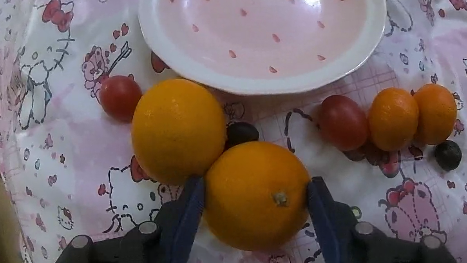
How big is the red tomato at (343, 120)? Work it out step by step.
True span ≈ 3.1 cm
Endpoints: (329, 142), (356, 103)
Apparent span = √((356 - 329)² + (142 - 103)²) = 47 px
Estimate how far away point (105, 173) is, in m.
0.147
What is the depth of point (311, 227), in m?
0.139
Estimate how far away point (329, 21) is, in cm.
18.2
